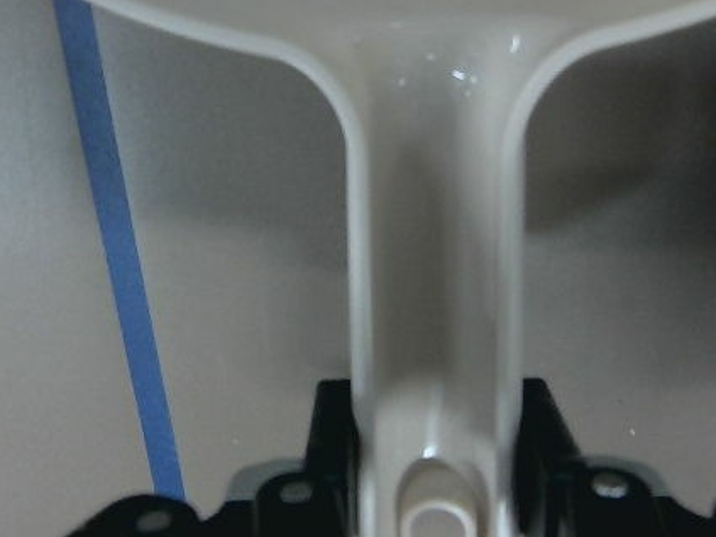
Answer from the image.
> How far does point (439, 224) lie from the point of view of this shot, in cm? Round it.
The depth is 16 cm.
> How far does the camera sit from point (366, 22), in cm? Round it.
It's about 16 cm away.
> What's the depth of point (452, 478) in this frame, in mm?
Maybe 158 mm.
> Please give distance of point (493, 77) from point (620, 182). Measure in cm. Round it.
approx 6 cm
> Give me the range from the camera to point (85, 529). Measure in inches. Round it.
4 in.
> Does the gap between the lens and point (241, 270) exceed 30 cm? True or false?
False
